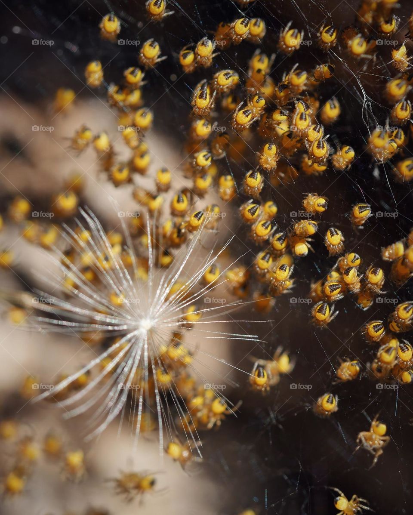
Question: Looking at the picture, what's the actual width of the dandelion seed parachute?
Answer: About 0.014 metres.

Question: Tell me the distance from the viewpoint to the dandelion seed parachute.
Answer: The camera is 0.042 metres from the dandelion seed parachute.

Question: depth from camera for the baby spider at pixel [133, 484]
Answer: Depth: 0.043 metres.

